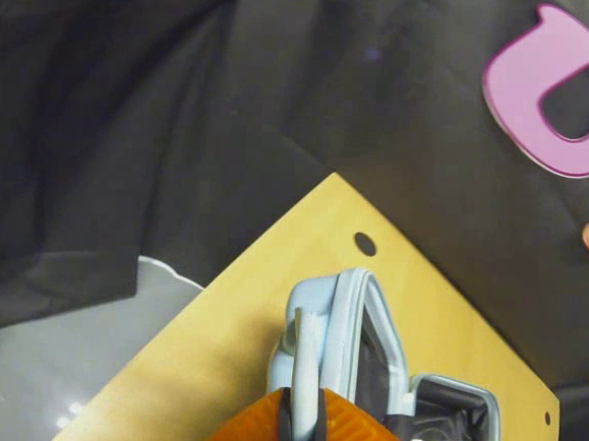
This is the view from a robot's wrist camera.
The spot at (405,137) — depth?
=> Around 22.2 inches.
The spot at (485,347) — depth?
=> Around 23.3 inches.
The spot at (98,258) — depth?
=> Around 30.7 inches.
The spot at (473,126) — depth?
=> Around 19.1 inches.
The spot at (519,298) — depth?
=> Around 23.3 inches.
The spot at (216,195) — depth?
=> Around 32.6 inches.
